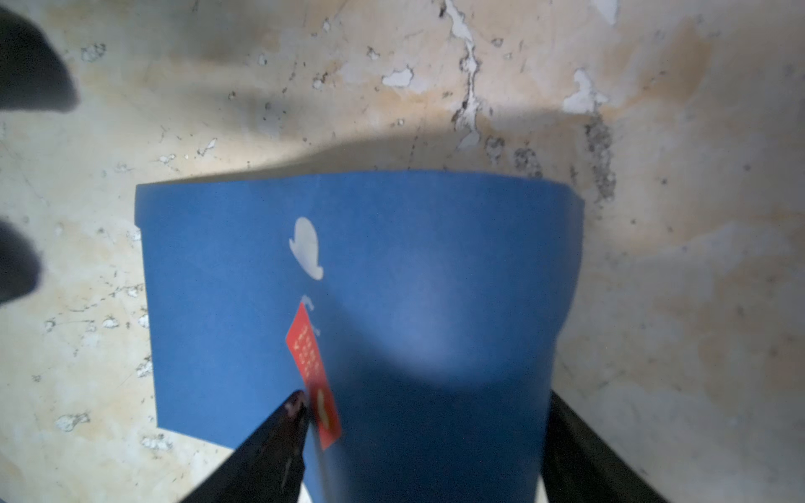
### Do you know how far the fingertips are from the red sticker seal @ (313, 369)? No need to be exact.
4 centimeters from the fingertips.

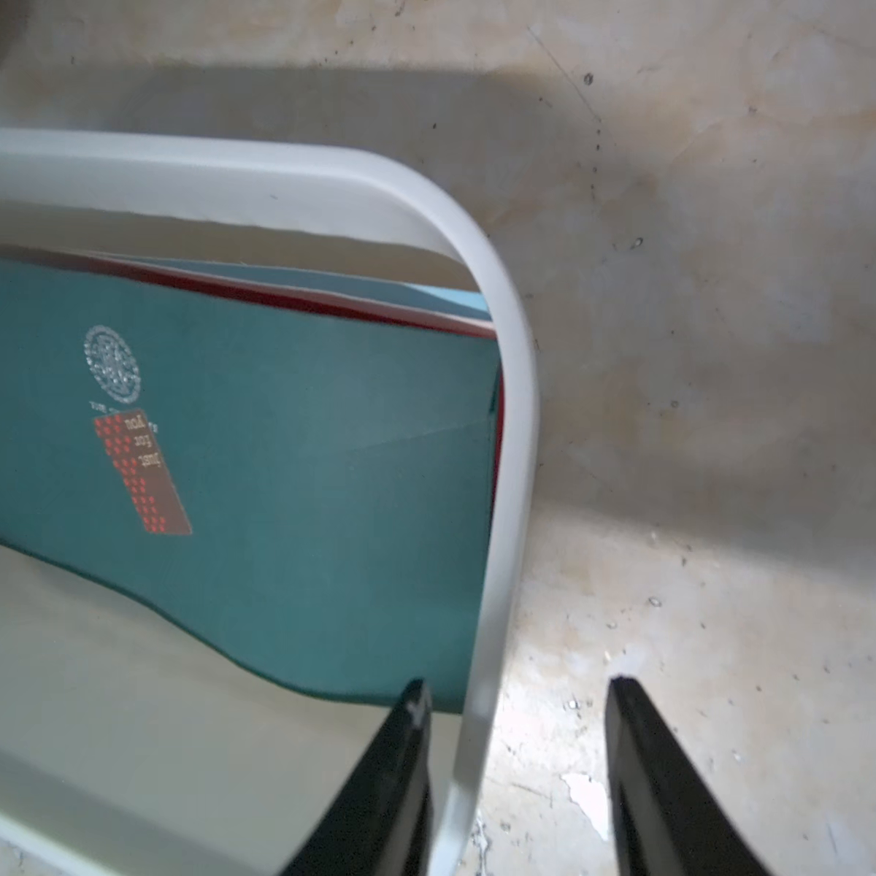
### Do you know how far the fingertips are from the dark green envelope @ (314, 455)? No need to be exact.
7 centimeters from the fingertips.

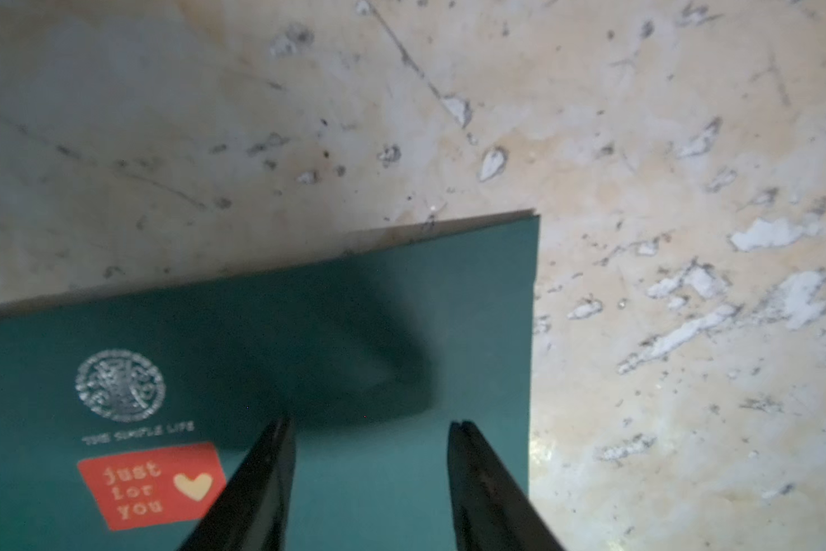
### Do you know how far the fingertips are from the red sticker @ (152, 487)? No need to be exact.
7 centimeters from the fingertips.

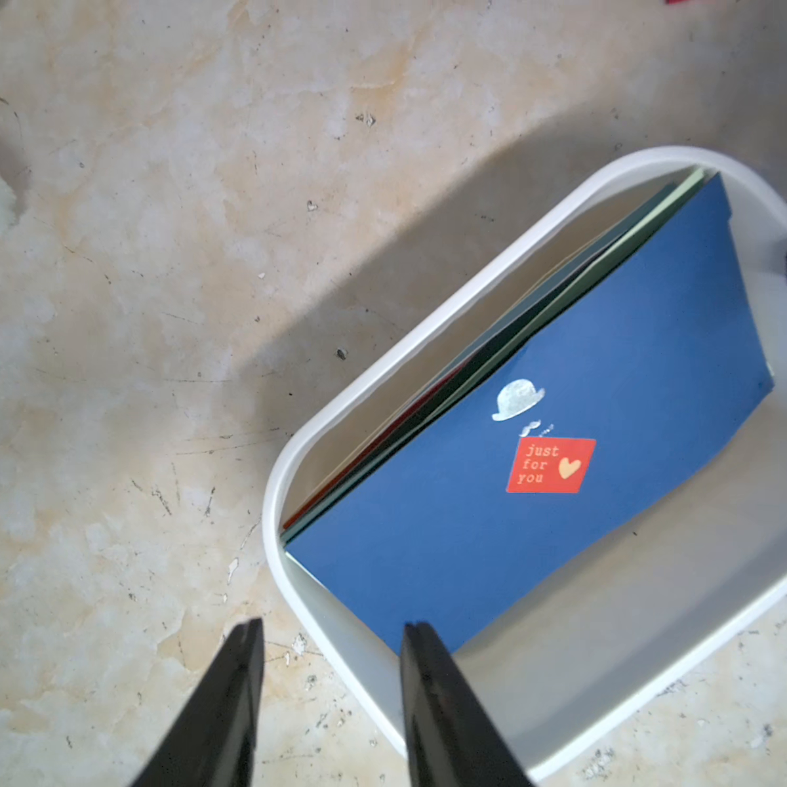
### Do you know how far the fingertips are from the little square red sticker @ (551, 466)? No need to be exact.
15 centimeters from the fingertips.

